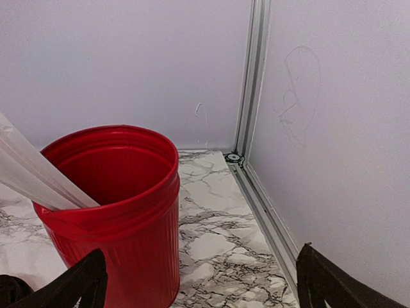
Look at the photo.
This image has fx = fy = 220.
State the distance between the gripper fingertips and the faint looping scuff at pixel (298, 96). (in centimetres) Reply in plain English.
Straight-line range from the fingertips to the faint looping scuff at pixel (298, 96): 30.8cm.

